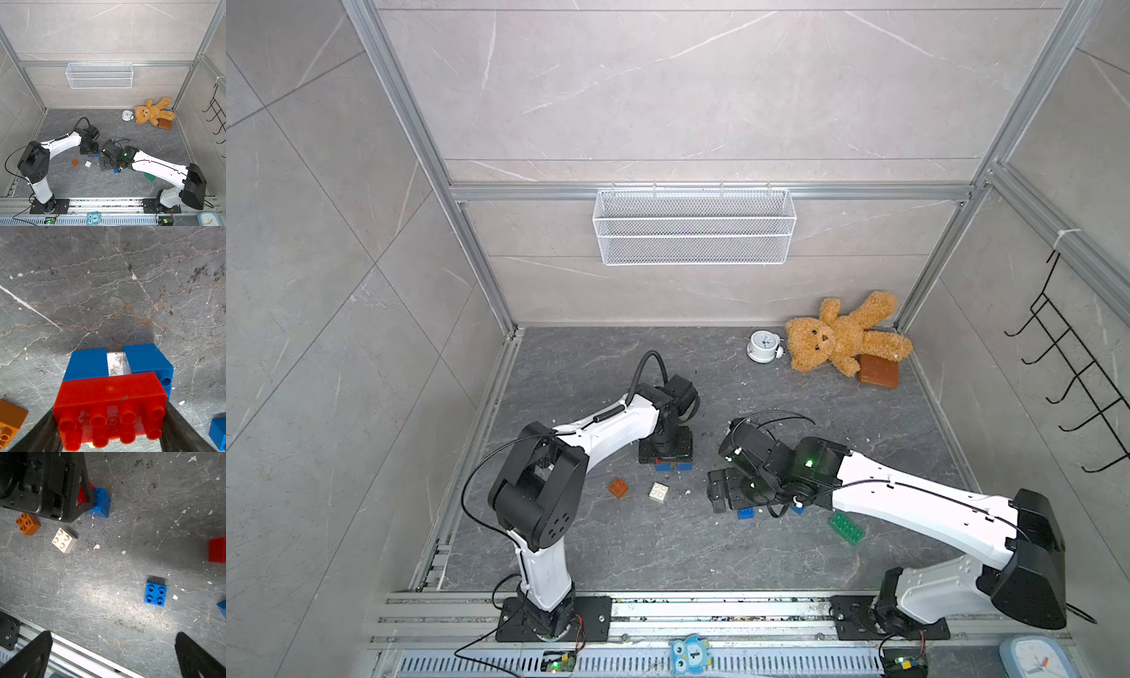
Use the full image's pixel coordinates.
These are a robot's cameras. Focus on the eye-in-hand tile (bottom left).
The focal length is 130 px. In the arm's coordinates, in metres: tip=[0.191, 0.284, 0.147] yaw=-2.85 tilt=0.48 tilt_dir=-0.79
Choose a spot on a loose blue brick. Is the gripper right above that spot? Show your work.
Loose blue brick: at (155, 593)
Spot straight below the gripper: (134, 592)
Offset right in the picture: about 0.035 m
Offset up in the picture: about 0.004 m
Picture right, in the arm's axes = (cos(yaw), sin(yaw)) = (cos(-2.85), sin(-2.85)) = (-0.958, -0.287)
Picture up, in the arm's axes = (-sin(yaw), cos(yaw)) = (0.287, -0.958)
Move = offset right * picture right + offset up * picture up = 0.035 * (-0.958, -0.287) + 0.004 * (0.287, -0.958) = (-0.032, -0.014) m
New position = tip + move = (0.191, 0.284) + (-0.032, -0.014) = (0.159, 0.270) m
Distance to move = sqrt((-0.032)^2 + (-0.014)^2) = 0.035 m
Lined up (within 0.02 m)? 0.035 >= 0.02, so no
